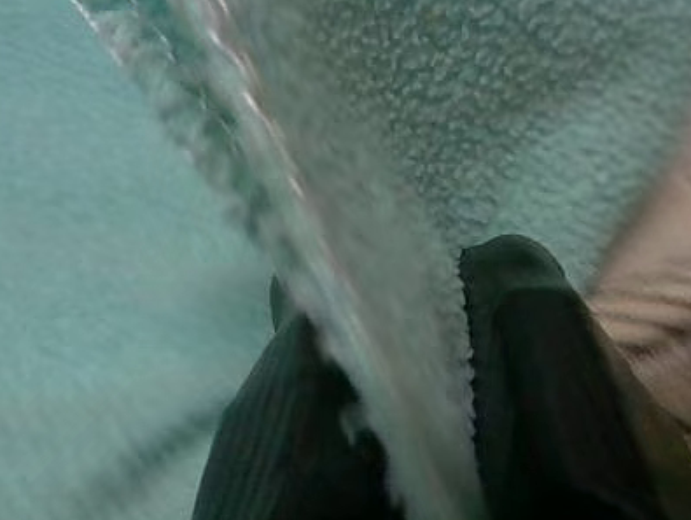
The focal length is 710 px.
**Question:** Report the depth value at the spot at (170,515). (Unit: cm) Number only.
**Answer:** 8.5

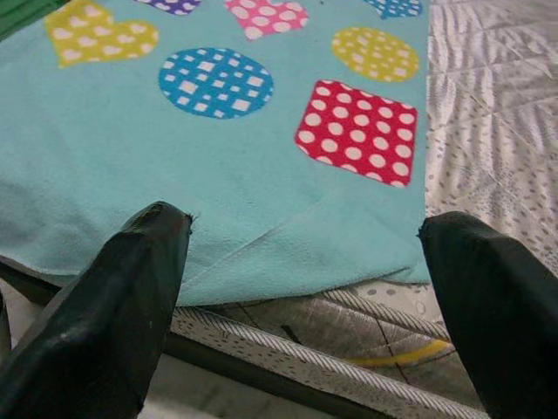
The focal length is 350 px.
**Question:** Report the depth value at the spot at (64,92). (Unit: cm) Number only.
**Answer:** 36.4

